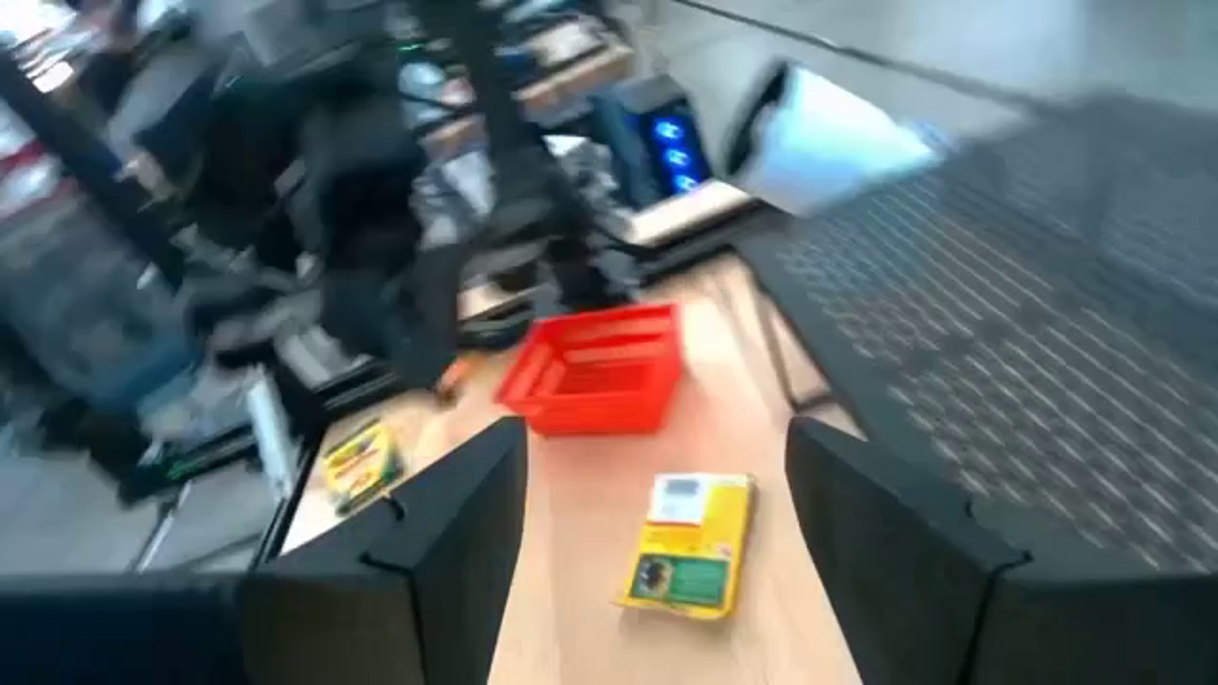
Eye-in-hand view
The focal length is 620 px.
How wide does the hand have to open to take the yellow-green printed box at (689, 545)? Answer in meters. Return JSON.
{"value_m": 0.070}
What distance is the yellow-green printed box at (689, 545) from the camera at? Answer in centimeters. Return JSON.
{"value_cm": 39.8}
